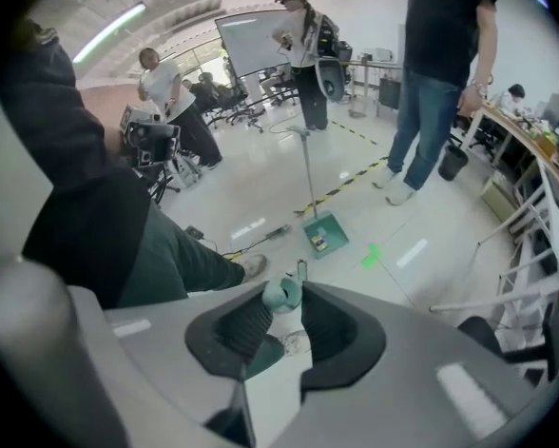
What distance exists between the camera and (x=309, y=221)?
925 mm

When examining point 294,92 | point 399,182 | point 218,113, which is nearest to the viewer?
point 399,182

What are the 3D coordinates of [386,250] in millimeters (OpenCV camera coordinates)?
(670, 179, 770)

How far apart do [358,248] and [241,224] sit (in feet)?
2.938

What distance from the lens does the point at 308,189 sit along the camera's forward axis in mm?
1168

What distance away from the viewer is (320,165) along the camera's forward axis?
127.8 centimetres

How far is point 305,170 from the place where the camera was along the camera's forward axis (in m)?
1.290

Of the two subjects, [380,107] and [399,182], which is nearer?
[399,182]

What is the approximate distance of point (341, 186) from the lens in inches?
43.08

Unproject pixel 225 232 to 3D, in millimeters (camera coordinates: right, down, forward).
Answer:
(-454, 75, 1186)

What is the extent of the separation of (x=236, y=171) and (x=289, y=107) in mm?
2012

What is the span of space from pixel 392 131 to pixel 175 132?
7.155 ft

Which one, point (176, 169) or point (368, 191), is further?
point (176, 169)

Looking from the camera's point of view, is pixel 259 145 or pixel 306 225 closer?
pixel 306 225

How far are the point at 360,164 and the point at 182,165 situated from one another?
1.989 meters

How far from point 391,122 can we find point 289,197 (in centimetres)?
192.5

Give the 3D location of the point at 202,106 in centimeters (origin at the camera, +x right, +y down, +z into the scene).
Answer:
(-172.6, -250.4, 234.1)

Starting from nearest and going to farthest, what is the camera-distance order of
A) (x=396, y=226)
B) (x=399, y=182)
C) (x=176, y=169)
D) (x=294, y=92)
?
(x=396, y=226), (x=399, y=182), (x=176, y=169), (x=294, y=92)

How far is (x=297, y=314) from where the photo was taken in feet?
2.511

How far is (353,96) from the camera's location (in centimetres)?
189.7

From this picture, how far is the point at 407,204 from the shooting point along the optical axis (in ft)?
2.805

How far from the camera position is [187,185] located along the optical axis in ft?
5.487

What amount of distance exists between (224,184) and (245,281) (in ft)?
3.631
